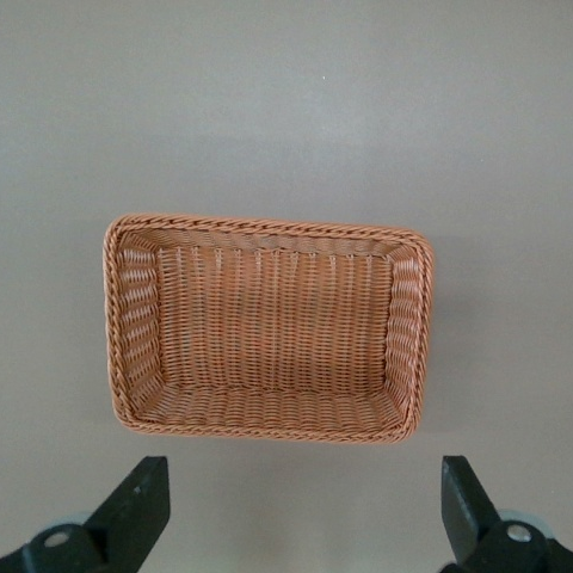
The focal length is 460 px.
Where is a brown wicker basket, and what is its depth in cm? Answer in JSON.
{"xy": [260, 223], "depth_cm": 46.6}
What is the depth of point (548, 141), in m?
0.515
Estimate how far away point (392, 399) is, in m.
0.540
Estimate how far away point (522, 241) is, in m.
0.535
